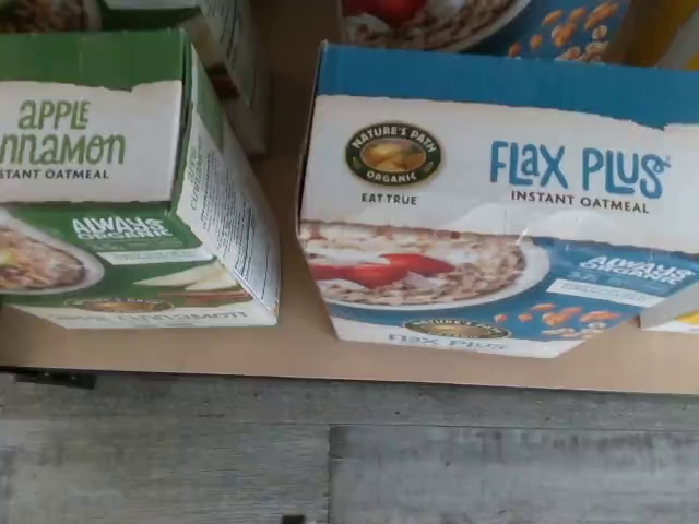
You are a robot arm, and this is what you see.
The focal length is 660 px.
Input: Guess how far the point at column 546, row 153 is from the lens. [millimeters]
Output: About 197 mm.
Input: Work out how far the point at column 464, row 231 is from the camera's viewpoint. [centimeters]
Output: About 19.5 cm.
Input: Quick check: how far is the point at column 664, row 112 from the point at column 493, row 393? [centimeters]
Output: About 28.7 cm.
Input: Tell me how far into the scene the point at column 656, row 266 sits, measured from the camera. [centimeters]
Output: About 19.7 cm.
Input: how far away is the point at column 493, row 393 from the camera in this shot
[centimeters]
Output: About 45.6 cm.
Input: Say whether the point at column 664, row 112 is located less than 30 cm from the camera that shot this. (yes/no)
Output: Yes.
